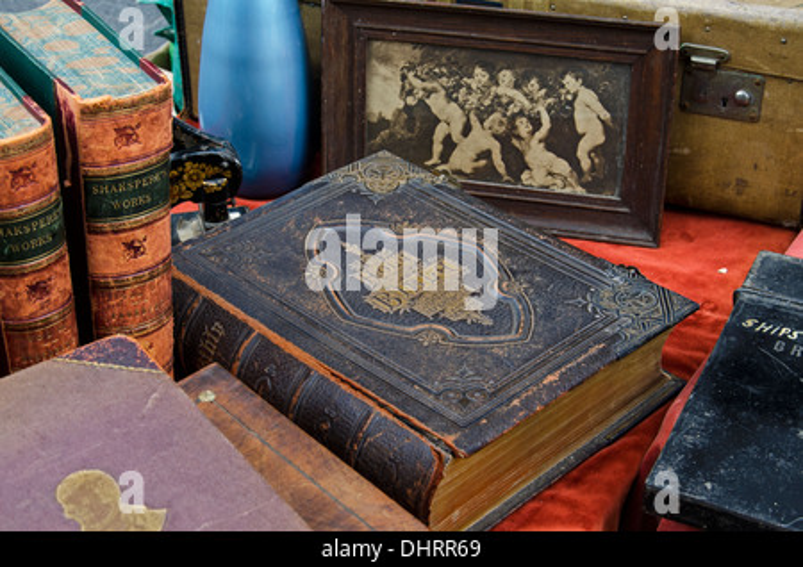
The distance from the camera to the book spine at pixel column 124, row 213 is 1.0 m.
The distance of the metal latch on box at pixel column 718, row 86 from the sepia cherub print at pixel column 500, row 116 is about 0.2 m.
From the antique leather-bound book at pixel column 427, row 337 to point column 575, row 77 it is 0.3 m.
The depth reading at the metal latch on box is 1.3 m.
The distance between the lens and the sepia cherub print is 1.3 m.
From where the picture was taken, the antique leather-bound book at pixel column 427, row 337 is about 1.1 m away.
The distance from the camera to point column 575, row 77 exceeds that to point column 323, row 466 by 0.3 m.
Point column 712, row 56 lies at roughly 1.3 m from the camera.
